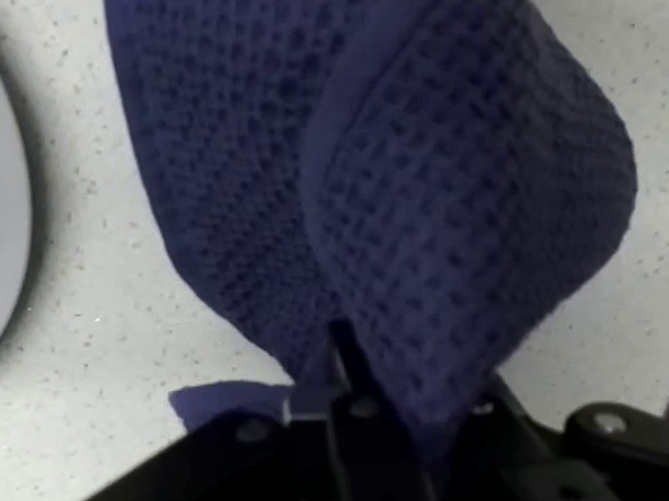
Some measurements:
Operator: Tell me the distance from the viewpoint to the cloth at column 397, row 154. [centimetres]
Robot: 12.0
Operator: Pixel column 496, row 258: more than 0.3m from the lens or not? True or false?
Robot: False
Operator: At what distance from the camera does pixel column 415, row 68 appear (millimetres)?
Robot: 119
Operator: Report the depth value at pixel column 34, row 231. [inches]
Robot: 12.3
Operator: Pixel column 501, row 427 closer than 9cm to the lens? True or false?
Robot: False
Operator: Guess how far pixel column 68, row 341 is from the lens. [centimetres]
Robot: 34.1
